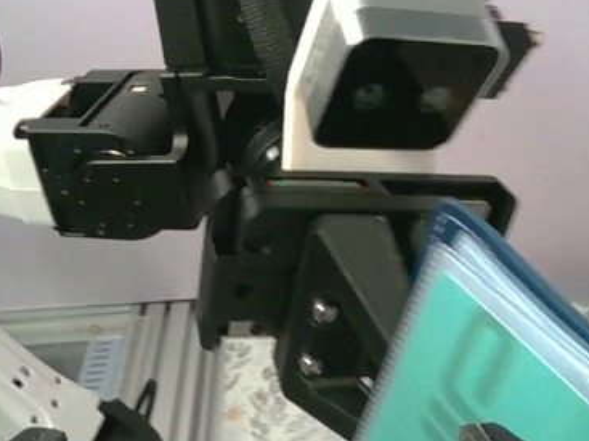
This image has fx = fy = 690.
1. Depth of the spot at pixel <549, 89> from the viewer?
A. 66.6 centimeters
B. 32.8 centimeters
C. 16.2 centimeters
D. 8.0 centimeters
A. 66.6 centimeters
2. Distance of the spot at pixel <222, 246> from the lens?
A. 165.3 centimeters
B. 82.9 centimeters
C. 20.8 centimeters
D. 41.5 centimeters
C. 20.8 centimeters
3. What's the straight distance from the spot at pixel <310, 122> over to the spot at pixel <241, 223>?
A. 5.0 centimeters
B. 3.6 centimeters
B. 3.6 centimeters
4. Could you work out the distance between the spot at pixel <188, 148> and the spot at pixel <549, 89>?
A. 48.9 centimeters
B. 31.0 centimeters
A. 48.9 centimeters
5. How much distance separates the camera from the spot at pixel <310, 122>?
A. 4.6 centimeters
B. 18.7 centimeters
C. 9.2 centimeters
D. 2.3 centimeters
B. 18.7 centimeters
6. The spot at pixel <241, 223> vs the spot at pixel <108, 60>: is the first one nearer the camera?
A. Yes
B. No
A. Yes
7. How far from the camera would you say the spot at pixel <371, 228> is?
A. 19.4 centimeters
B. 40.7 centimeters
C. 9.3 centimeters
D. 85.0 centimeters
A. 19.4 centimeters
8. How far into the scene is the spot at pixel <188, 148>, counting from the camera?
A. 28.0 centimeters
B. 113.1 centimeters
C. 56.3 centimeters
A. 28.0 centimeters
